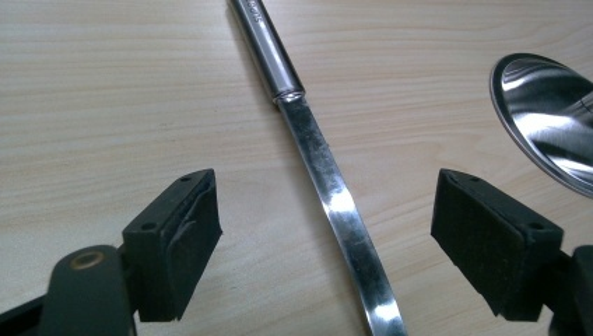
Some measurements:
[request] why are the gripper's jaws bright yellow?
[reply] they aren't yellow, they're black.
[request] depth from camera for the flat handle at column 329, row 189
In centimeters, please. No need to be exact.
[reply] 16
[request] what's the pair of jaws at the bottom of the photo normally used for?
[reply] they're for gripping and picking things up.
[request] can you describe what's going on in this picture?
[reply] a shiny metal utensil with a rounded grip and a long flat shaft lies diagonally across a light wood-grain surface. part of a round, shiny metal piece shows at the right edge. two black gripper jaws reach in from the lower left and lower right.
